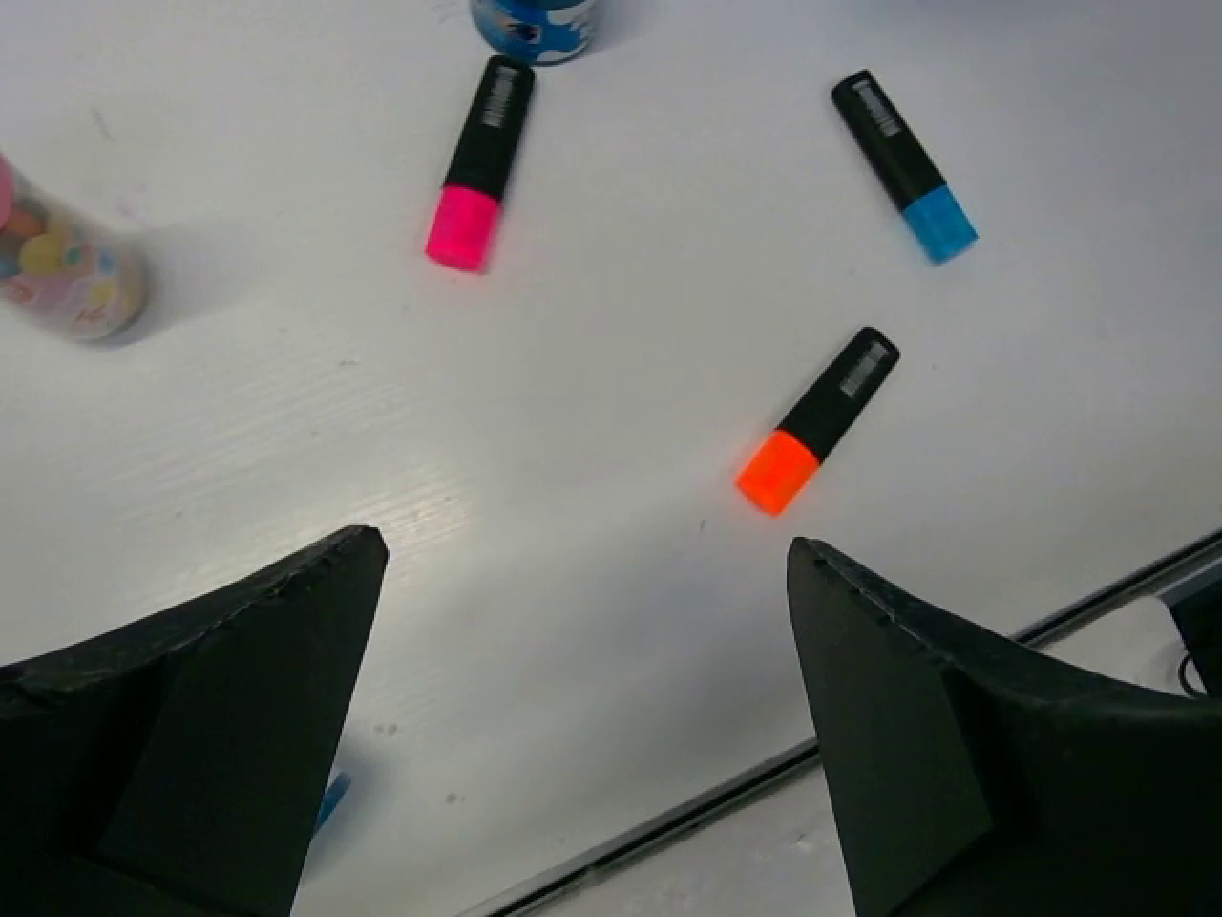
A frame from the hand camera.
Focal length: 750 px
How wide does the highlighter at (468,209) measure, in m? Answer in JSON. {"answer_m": 0.025}
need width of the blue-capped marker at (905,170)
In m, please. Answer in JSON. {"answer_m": 0.025}
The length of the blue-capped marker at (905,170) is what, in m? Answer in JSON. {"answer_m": 0.105}
